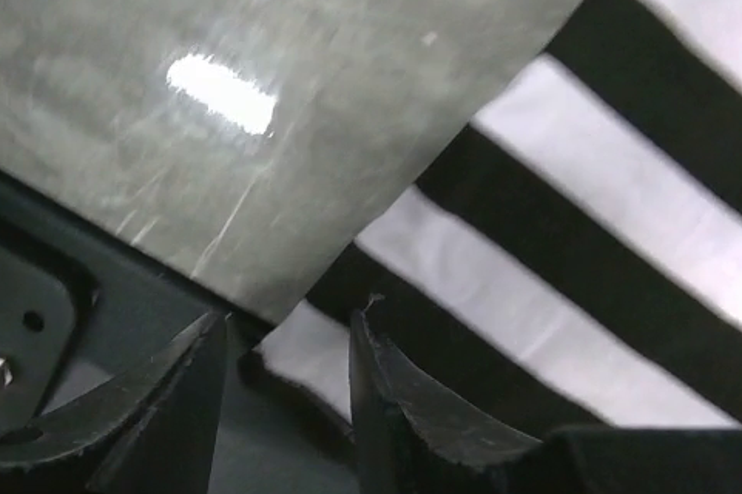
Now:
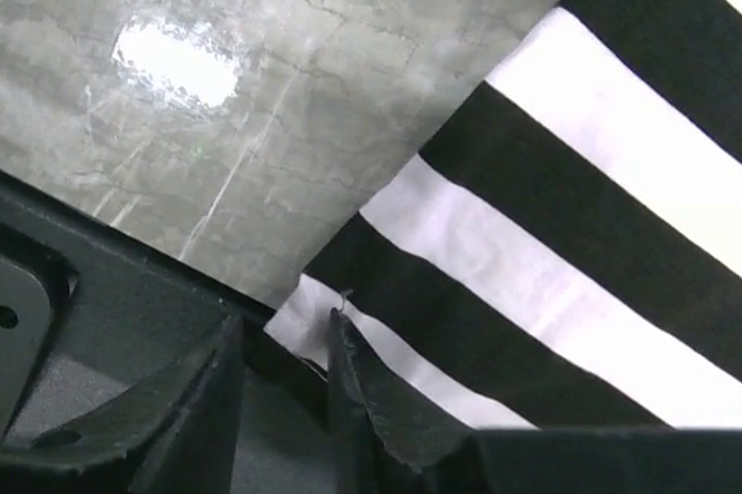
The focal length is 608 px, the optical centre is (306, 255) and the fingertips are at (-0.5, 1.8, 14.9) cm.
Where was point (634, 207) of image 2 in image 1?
[618, 241]
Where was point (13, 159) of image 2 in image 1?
[48, 180]
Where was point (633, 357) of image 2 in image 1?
[619, 385]
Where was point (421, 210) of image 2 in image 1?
[415, 239]
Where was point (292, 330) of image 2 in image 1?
[283, 347]
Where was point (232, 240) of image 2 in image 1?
[240, 260]
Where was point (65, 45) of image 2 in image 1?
[98, 80]
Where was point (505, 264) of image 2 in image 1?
[494, 292]
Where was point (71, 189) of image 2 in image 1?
[98, 208]
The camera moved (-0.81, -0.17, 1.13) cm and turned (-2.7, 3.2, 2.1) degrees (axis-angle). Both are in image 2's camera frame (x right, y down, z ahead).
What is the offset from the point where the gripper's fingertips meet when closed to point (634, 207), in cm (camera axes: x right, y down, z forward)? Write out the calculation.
In image 1: (618, 241)
Lens distortion: small
Without the rotation = (618, 241) rotated by (2.7, -3.2, -2.1) degrees = (576, 202)
Parallax in x = 576 - 634 = -58 px
Pixels from centre = 576 - 306 = 270 px
Depth = (focal length * move right - pixels from centre * move ahead) / parallax = (608 * (-0.81) - 270 * 1.13) / (-58) = (-492.48 - 305.1) / (-58) = -797.58 / (-58) = 13.8 cm
Right of the camera = (x - centre x) * depth / focal length = (634 - 306) * 13.8 / 608 = 7.4 cm
Down from the camera = (y - centre y) * depth / focal length = (207 - 255) * 13.8 / 608 = -1.1 cm
From the fingertips = (right, down, depth) - fingertips = (7.4, -1.1, 13.8) - (-0.5, 1.8, 14.9) = (7.9, -2.9, -1.1) cm
Would the fingertips close on that exact spot? no
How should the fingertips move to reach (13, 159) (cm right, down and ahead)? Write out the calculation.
In image 1: (48, 180)
Lens distortion: small
Without the rotation = (48, 180) rotated by (2.7, -3.2, -2.1) degrees = (2, 159)
Parallax in x = 2 - 13 = -11 px
Pixels from centre = 2 - 306 = -304 px
Depth = (focal length * move right - pixels from centre * move ahead) / parallax = (608 * (-0.81) - (-304) * 1.13) / (-11) = (-492.48 - (-343.52)) / (-11) = -148.96 / (-11) = 13.5 cm
Right of the camera = (x - centre x) * depth / focal length = (13 - 306) * 13.5 / 608 = -6.5 cm
Down from the camera = (y - centre y) * depth / focal length = (159 - 255) * 13.5 / 608 = -2.1 cm
From the fingertips = (right, down, depth) - fingertips = (-6.5, -2.1, 13.5) - (-0.5, 1.8, 14.9) = (-6.0, -3.9, -1.4) cm
Would the fingertips close on that exact spot? no
